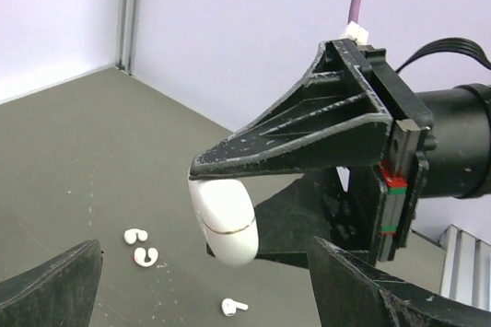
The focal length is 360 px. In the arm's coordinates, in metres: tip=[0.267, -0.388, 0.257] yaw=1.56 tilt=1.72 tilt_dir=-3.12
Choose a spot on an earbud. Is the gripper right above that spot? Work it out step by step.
Earbud: pixel (229, 307)
Where the gripper would land: below the picture
Gap right in the picture ≈ 0.076 m
Gap up in the picture ≈ 0.124 m
Picture right, in the arm's axes = (cos(yaw), sin(yaw)) = (cos(1.56), sin(1.56)) = (0.011, 1.000)
Picture up, in the arm's axes = (-sin(yaw), cos(yaw)) = (-1.000, 0.011)
Move = gap right × picture right + gap up × picture up = 0.076 × (0.011, 1.000) + 0.124 × (-1.000, 0.011) = (-0.123, 0.077) m
Target = tip + move = (0.267, -0.388) + (-0.123, 0.077) = (0.144, -0.311) m
Distance to move = √((-0.123)² + 0.077²) = 0.145 m
Lined up (within 0.02 m)? 0.145 ≥ 0.02, so no
